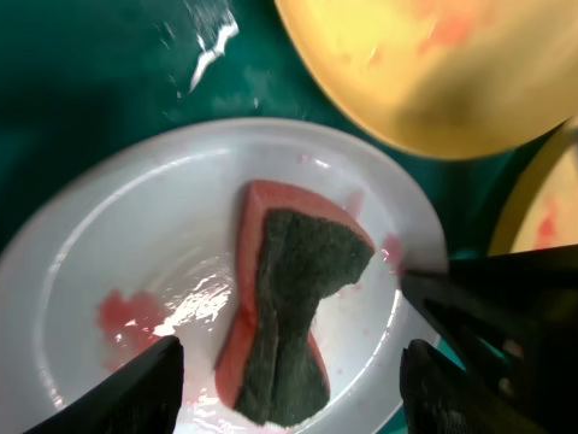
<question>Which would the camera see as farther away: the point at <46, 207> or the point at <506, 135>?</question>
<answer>The point at <506, 135></answer>
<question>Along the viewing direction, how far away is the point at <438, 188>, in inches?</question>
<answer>7.3 inches</answer>
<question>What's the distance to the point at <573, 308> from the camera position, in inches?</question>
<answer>4.7 inches</answer>
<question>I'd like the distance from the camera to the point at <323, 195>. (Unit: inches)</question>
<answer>6.4 inches</answer>
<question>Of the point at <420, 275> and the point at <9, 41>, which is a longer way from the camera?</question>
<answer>The point at <420, 275></answer>
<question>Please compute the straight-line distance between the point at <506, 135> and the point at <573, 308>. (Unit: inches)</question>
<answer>3.2 inches</answer>
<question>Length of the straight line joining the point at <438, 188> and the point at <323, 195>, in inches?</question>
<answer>2.5 inches</answer>
